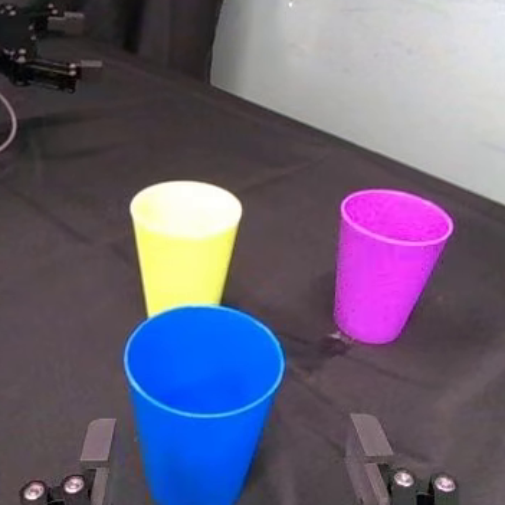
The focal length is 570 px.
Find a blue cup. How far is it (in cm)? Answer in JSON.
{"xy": [202, 364], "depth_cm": 26.6}
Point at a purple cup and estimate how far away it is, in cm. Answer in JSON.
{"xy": [410, 228], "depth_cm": 35.7}
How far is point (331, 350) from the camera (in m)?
0.352
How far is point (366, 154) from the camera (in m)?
0.609
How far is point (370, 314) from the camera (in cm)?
34.2
